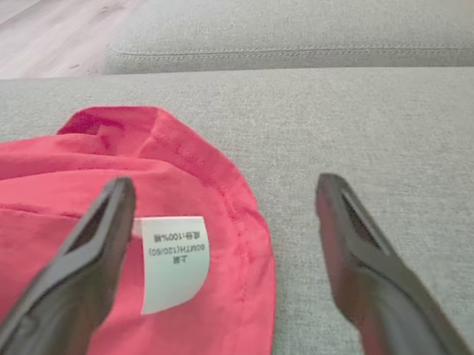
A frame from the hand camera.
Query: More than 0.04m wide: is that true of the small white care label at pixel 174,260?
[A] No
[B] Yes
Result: A
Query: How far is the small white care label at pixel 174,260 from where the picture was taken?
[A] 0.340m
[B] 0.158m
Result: B
